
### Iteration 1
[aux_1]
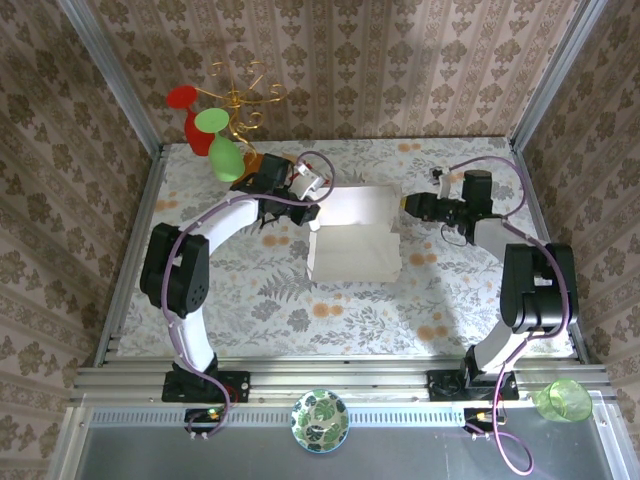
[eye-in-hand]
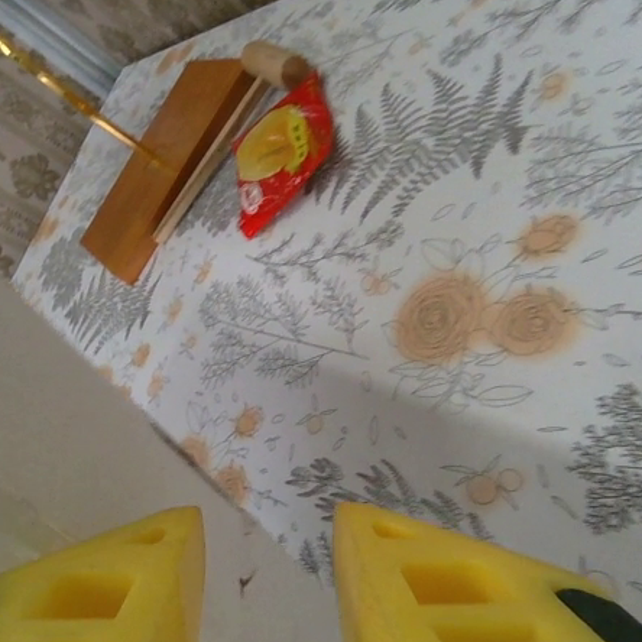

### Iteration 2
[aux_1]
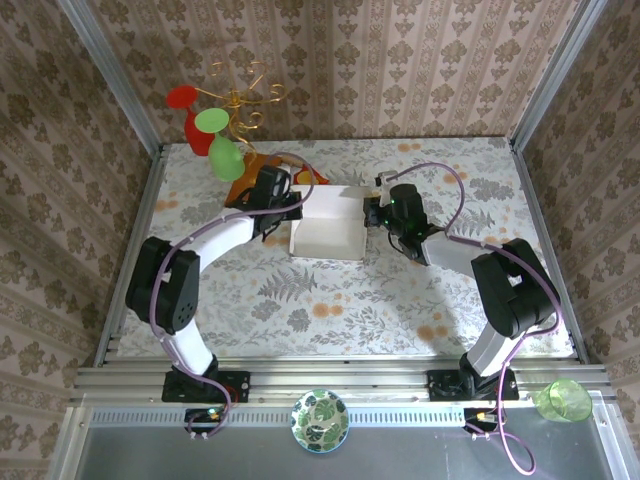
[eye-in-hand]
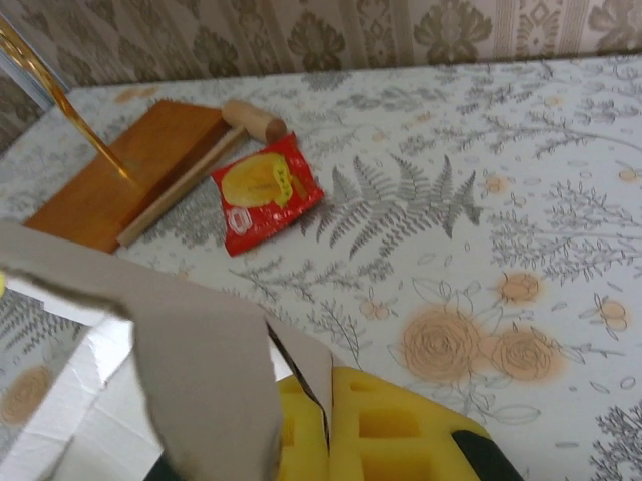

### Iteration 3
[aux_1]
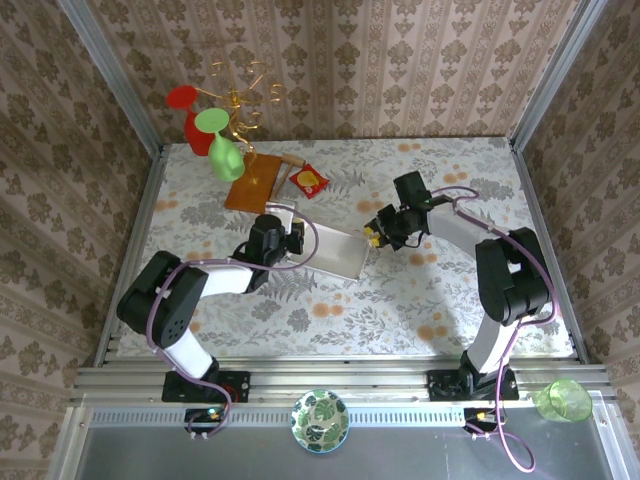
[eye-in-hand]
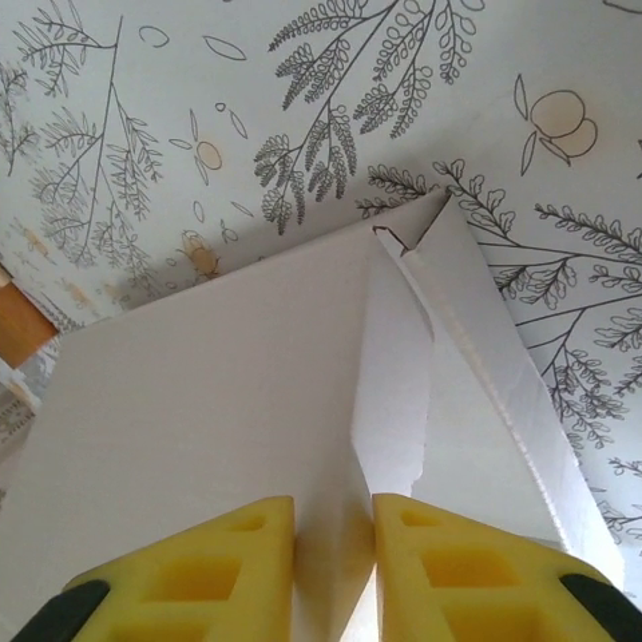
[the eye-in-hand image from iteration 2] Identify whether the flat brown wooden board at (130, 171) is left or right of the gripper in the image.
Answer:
Left
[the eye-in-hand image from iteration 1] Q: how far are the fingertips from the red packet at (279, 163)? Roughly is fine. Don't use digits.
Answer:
Thirty-one centimetres
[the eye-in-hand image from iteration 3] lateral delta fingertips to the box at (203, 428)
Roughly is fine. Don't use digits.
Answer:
Left: three centimetres
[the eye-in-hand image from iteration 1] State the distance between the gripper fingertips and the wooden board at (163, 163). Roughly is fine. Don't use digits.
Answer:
Forty-four centimetres
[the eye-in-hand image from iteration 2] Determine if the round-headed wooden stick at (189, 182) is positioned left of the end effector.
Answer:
Yes
